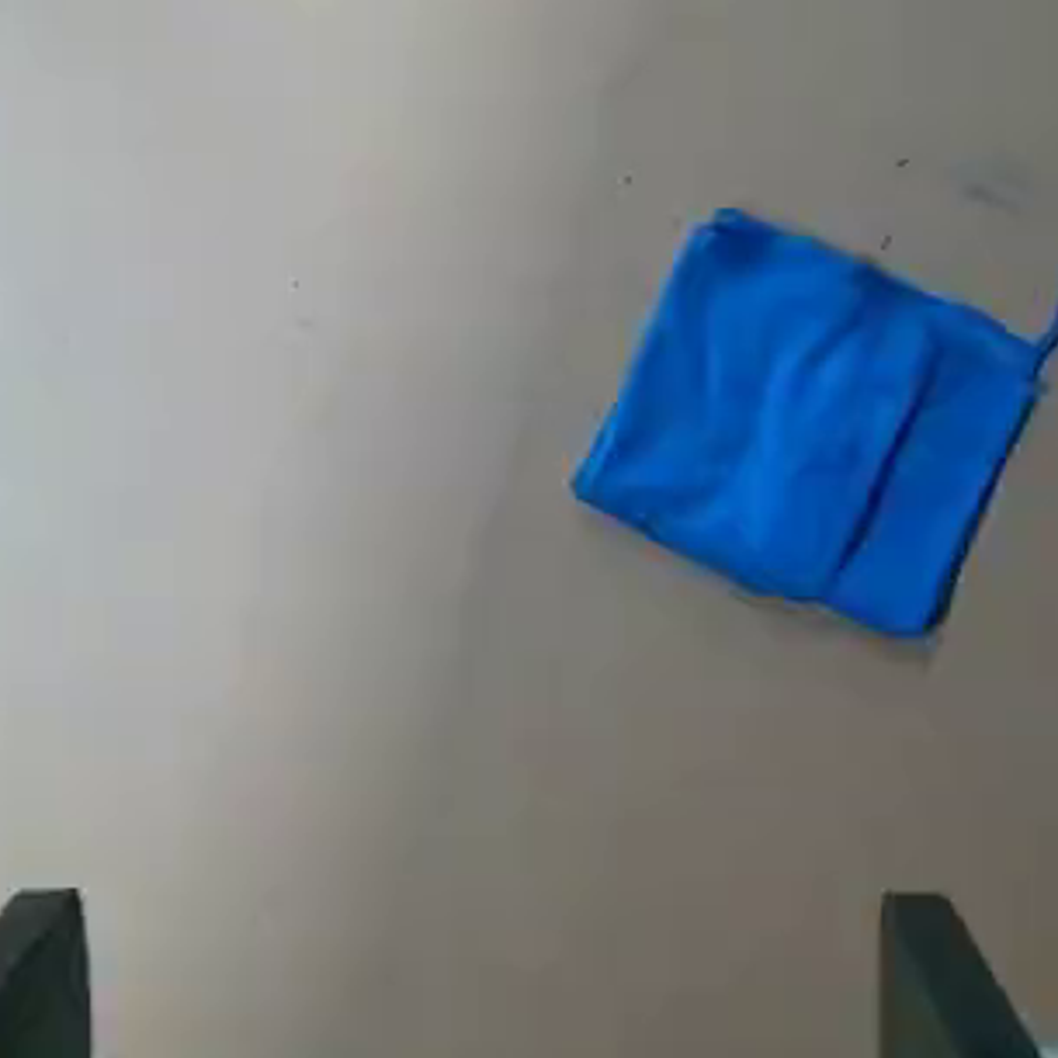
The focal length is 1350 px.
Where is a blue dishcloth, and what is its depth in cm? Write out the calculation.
Pixel: (813, 428)
Edges: (660, 303), (1000, 462)
Size in the image = √((1000 − 660)² + (462 − 303)²) = 375 px
Physical size ≈ 16.8 cm
Distance from the camera = focal length × physical size / size in the image = 1350 × 16.8 / 375 = 60.5 cm
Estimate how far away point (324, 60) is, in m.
0.600
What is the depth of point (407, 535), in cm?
61.6
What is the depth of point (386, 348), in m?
0.609
